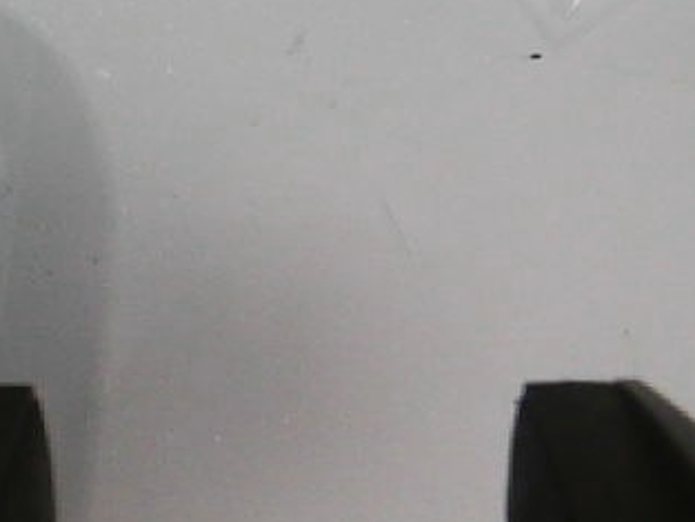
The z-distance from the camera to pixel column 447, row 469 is 300 millimetres.
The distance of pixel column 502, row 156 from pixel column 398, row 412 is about 80 millimetres.
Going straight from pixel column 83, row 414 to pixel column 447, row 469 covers 98 millimetres.
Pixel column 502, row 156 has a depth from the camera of 322 millimetres.
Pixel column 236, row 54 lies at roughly 319 millimetres from the camera.
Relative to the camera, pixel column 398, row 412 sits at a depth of 302 millimetres.
